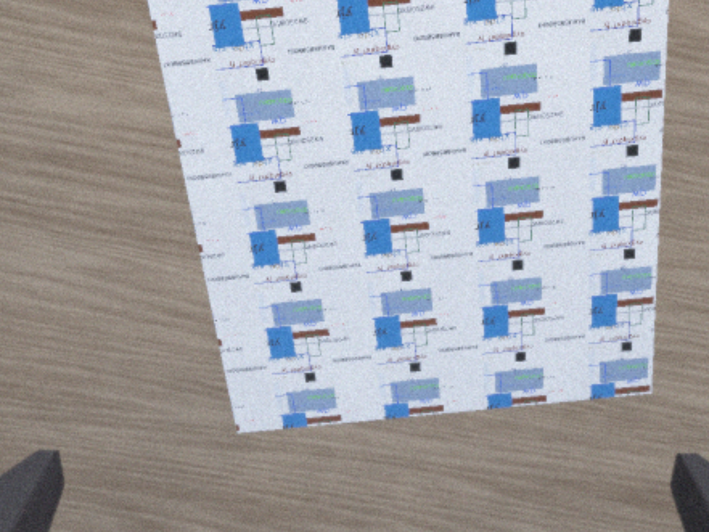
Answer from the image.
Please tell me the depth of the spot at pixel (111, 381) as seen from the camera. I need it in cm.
47.2 centimeters
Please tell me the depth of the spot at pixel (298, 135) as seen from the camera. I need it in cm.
40.9 centimeters
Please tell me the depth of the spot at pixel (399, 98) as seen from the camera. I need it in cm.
40.1 centimeters
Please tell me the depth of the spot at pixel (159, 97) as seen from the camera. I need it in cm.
40.0 centimeters
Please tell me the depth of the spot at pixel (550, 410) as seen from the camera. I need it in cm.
48.4 centimeters
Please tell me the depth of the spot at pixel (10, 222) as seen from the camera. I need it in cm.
42.9 centimeters
